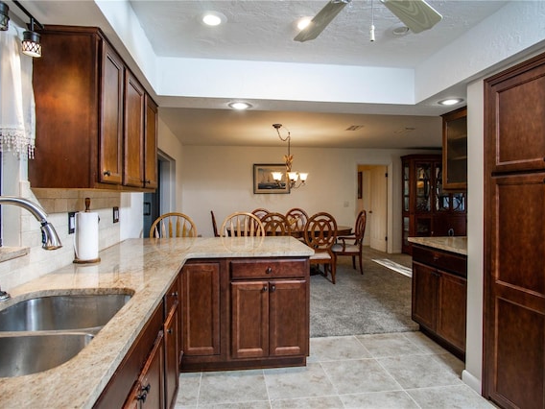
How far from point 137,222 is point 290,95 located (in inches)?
77.4

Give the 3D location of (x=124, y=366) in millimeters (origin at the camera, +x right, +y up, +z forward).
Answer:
(-426, -466, 981)

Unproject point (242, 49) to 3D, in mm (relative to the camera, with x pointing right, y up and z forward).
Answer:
(-214, 1107, 2419)

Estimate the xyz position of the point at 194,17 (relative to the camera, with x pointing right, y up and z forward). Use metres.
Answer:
(-0.46, 1.11, 2.02)

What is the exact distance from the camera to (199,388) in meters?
2.18

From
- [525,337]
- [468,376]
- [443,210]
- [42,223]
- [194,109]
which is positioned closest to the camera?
[42,223]

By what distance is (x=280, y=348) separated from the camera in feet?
7.68

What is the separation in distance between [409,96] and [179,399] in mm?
2753

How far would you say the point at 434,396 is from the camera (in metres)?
2.10

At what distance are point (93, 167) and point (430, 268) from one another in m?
2.57

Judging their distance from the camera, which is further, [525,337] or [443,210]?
[443,210]

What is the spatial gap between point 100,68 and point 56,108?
0.28m

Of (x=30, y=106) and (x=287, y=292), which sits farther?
(x=287, y=292)

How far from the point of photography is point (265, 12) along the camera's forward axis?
1947mm

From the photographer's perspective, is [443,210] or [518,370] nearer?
[518,370]

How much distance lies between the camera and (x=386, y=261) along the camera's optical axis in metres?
6.28

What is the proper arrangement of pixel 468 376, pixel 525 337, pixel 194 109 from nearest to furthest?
pixel 525 337 → pixel 468 376 → pixel 194 109

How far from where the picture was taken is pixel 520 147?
5.93 feet

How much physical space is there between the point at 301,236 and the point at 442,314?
253 centimetres

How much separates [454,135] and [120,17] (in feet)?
8.86

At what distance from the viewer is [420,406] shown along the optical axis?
6.53 feet

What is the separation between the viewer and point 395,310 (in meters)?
3.61

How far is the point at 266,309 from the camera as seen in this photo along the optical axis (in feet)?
7.61
